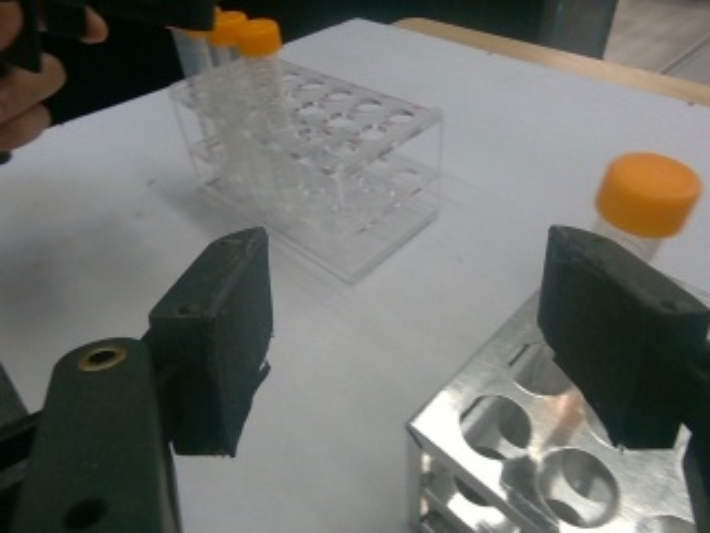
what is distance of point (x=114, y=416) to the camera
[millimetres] It's 59 millimetres away.
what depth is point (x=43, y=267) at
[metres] Its depth is about 0.301 metres.
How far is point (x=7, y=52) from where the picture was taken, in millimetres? 193 millimetres, roughly.
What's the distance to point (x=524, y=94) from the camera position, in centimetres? Point (x=524, y=94) sits about 42.9 centimetres away.
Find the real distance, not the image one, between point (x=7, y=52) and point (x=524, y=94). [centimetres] Straight line: 38.0 centimetres.
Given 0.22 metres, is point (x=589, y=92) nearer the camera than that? No.
